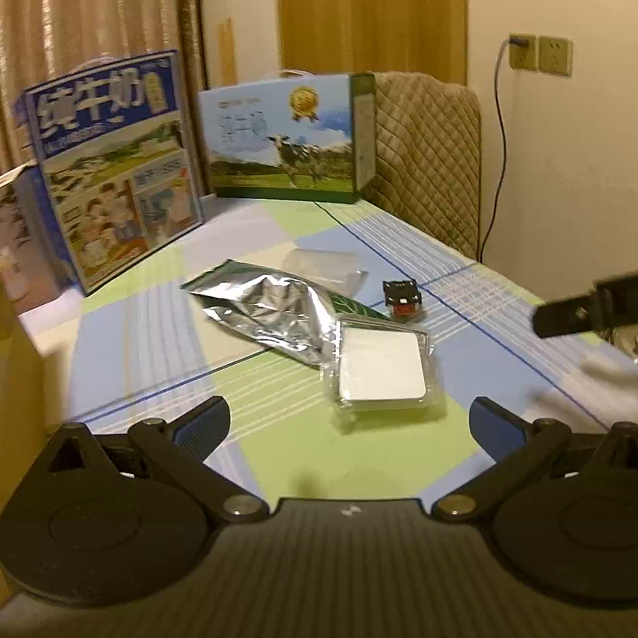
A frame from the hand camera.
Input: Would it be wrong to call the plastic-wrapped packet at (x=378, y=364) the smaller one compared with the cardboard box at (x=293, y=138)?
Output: No
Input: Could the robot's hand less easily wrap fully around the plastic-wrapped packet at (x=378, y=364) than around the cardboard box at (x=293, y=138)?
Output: No
